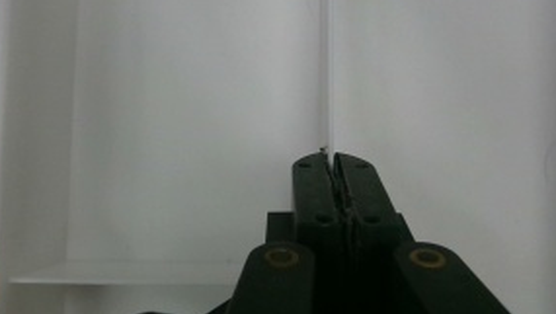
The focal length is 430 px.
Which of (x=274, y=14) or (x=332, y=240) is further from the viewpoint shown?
(x=274, y=14)

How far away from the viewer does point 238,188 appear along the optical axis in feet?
0.42

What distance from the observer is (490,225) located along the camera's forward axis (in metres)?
0.12

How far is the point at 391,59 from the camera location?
12.9cm

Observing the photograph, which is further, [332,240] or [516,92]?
[516,92]

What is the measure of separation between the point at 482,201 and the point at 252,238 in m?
0.07

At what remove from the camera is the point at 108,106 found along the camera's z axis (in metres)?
0.13

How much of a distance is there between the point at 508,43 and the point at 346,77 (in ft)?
0.17

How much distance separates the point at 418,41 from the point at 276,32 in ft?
0.14

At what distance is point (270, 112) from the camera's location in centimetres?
12.9

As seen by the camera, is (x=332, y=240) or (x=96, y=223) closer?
(x=332, y=240)

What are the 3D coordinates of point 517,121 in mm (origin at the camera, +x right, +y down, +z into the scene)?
(73, -11, 125)

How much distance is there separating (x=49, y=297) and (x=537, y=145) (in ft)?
0.49

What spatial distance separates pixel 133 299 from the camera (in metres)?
0.13

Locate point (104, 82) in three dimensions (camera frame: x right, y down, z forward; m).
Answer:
(-0.053, -0.023, 0.132)

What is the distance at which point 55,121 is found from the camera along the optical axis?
125 millimetres

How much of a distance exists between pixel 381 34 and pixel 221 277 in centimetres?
8.7

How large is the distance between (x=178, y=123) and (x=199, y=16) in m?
0.03

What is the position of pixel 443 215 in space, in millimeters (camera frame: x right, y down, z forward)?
(49, 17, 124)

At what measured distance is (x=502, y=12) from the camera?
0.421 feet

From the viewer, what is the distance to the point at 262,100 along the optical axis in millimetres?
129
